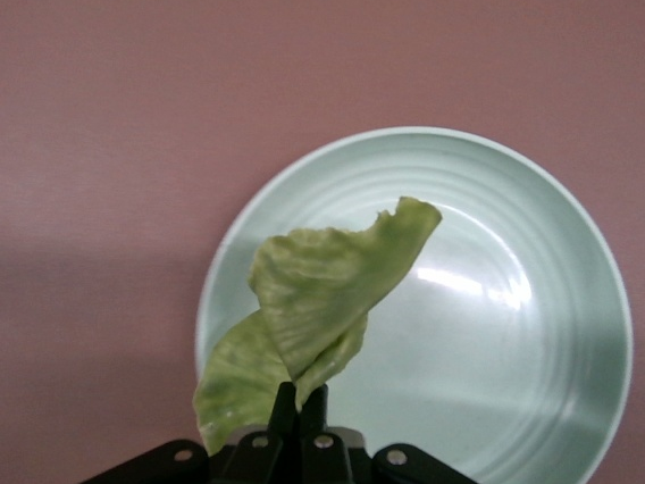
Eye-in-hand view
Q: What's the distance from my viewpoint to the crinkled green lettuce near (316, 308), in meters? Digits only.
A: 0.147
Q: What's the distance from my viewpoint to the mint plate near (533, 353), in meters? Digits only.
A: 0.220
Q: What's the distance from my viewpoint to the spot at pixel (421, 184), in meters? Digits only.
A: 0.222
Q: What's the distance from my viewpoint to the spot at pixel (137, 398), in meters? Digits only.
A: 0.217
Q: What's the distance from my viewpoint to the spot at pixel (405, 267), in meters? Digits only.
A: 0.148
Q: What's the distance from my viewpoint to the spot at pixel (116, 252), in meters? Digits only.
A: 0.223
